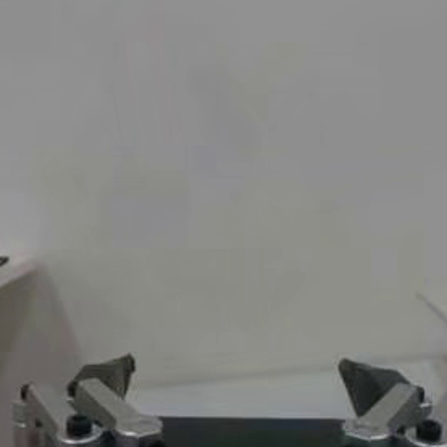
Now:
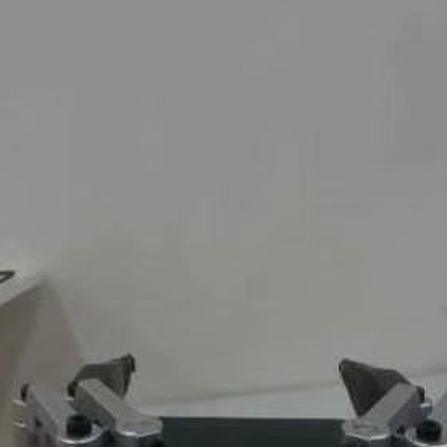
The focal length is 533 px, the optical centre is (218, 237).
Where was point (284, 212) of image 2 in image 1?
[274, 200]
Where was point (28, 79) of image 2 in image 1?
[21, 67]
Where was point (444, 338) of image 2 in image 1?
[430, 324]
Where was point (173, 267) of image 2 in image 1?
[164, 253]
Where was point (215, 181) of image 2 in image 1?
[206, 169]
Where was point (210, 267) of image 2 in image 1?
[201, 254]
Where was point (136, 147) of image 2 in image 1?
[128, 135]
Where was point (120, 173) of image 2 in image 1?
[112, 161]
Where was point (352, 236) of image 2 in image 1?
[340, 224]
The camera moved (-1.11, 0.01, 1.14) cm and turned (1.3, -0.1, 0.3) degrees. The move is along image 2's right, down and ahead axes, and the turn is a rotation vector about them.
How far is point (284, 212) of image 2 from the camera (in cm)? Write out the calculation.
In image 1: (274, 200)
Lens distortion: small
With the camera's turn undone = (274, 200) rotated by (-1.3, 0.1, -0.3) degrees = (275, 212)
Disparity in x = 275 − 284 = -9 px, too small to triangulate
Estimated depth ≈ 67.9 cm
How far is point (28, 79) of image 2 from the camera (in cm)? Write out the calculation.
In image 1: (21, 67)
Lens distortion: small
With the camera's turn undone = (21, 67) rotated by (-1.3, 0.1, -0.3) degrees = (23, 81)
Disparity in x = 23 − 28 = -5 px, too small to triangulate
Estimated depth ≈ 69.4 cm
